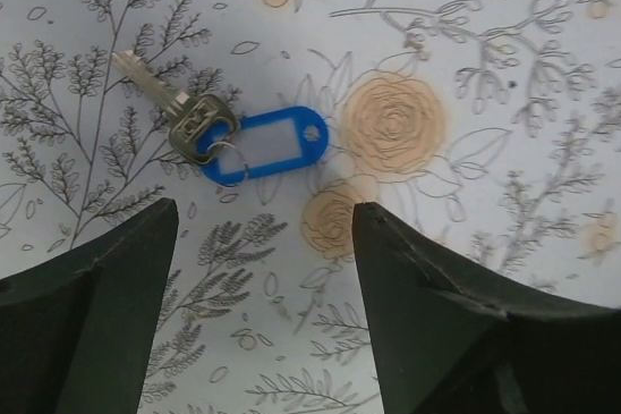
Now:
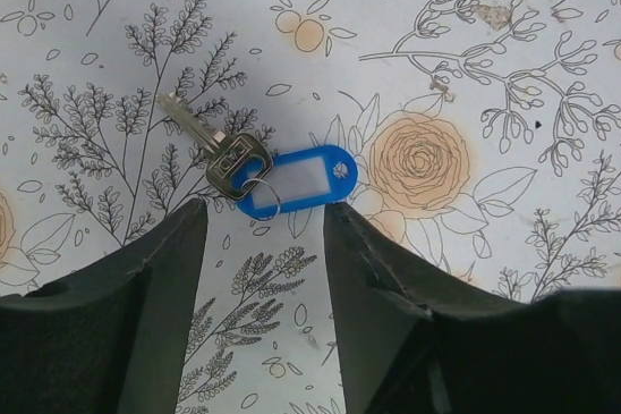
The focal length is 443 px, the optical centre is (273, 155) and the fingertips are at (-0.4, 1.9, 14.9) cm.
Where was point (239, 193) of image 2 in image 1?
[204, 157]
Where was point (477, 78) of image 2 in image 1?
[452, 36]
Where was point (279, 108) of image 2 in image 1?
[246, 67]
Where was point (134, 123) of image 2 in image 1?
[89, 84]
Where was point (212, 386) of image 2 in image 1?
[179, 361]
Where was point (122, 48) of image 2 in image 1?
[74, 1]
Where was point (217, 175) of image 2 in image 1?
[180, 139]
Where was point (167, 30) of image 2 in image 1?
out of view
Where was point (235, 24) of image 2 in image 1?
out of view
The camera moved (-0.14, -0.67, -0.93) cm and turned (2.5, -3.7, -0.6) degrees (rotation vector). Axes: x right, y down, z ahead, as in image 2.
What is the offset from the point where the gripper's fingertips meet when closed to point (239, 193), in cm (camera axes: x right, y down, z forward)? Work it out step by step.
Same point in image 1: (204, 157)
Lens distortion: small
Without the rotation = (204, 157) rotated by (-2.5, 3.7, 0.6) degrees = (233, 176)
Disparity in y = 176 − 193 = -17 px
Pixels from centre = 176 − 155 = 21 px
Depth = (focal length × move down − pixels from centre × move ahead) ÷ disparity = (443 × (-0.67) − 21 × (-0.93)) ÷ (-17) = (-296.81 − (-19.53)) ÷ (-17) = -277.28 ÷ (-17) = 16.3 cm
Right of the camera = (x − centre x) × depth ÷ focal length = (239 − 273) × 16.3 ÷ 443 = -1.3 cm
Down from the camera = (y − centre y) × depth ÷ focal length = (193 − 155) × 16.3 ÷ 443 = 1.4 cm
Offset = (right, down, depth) − fingertips = (-1.3, 1.4, 16.3) − (-0.4, 1.9, 14.9) = (-0.9, -0.5, 1.4) cm
Between the fingers? maybe
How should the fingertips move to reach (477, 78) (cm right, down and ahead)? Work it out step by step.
Same point in image 1: (452, 36)
Lens distortion: small
Without the rotation = (452, 36) rotated by (-2.5, 3.7, 0.6) degrees = (485, 55)
Disparity in y = 55 − 78 = -23 px
Pixels from centre = 55 − 155 = -100 px
Depth = (focal length × move down − pixels from centre × move ahead) ÷ disparity = (443 × (-0.67) − (-100) × (-0.93)) ÷ (-23) = (-296.81 − 93) ÷ (-23) = -389.81 ÷ (-23) = 16.9 cm
Right of the camera = (x − centre x) × depth ÷ focal length = (477 − 273) × 16.9 ÷ 443 = 7.8 cm
Down from the camera = (y − centre y) × depth ÷ focal length = (78 − 155) × 16.9 ÷ 443 = -2.9 cm
Offset = (right, down, depth) − fingertips = (7.8, -2.9, 16.9) − (-0.4, 1.9, 14.9) = (8.2, -4.8, 2.0) cm
Between the fingers? no
